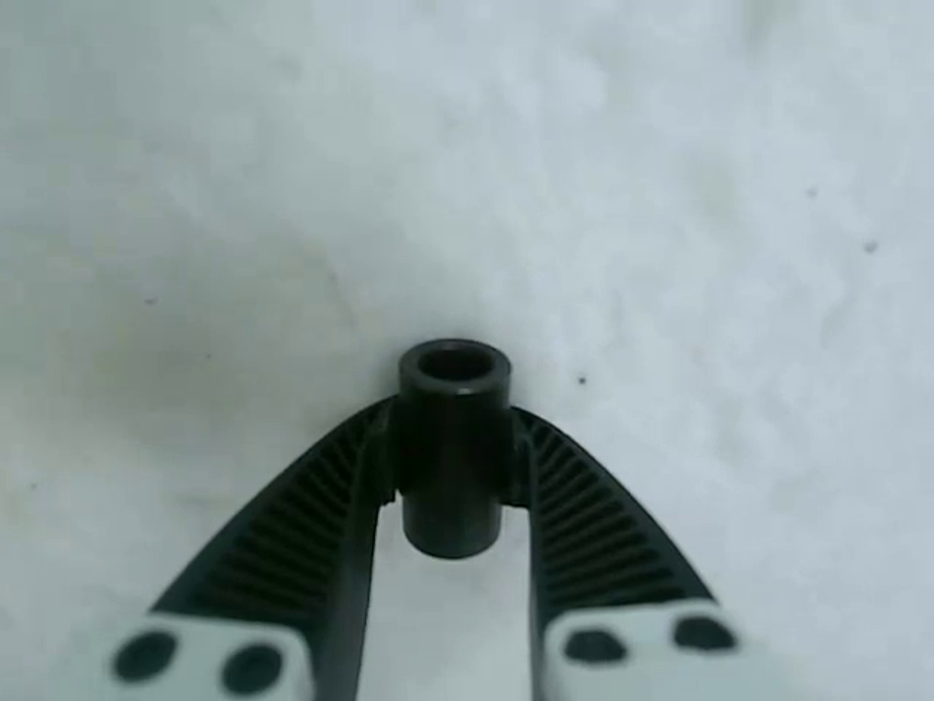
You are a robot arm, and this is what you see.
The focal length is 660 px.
Input: need width of the sleeve
Measure in centimeters. Write numbers in words.
Output: Two centimetres
Input: What's the span of the sleeve along its longest direction, in centimeters? Write numbers in words.
Output: Four centimetres
Input: What distance separates the sleeve from the camera, in centimeters? Write numbers in words.
Output: Eleven centimetres
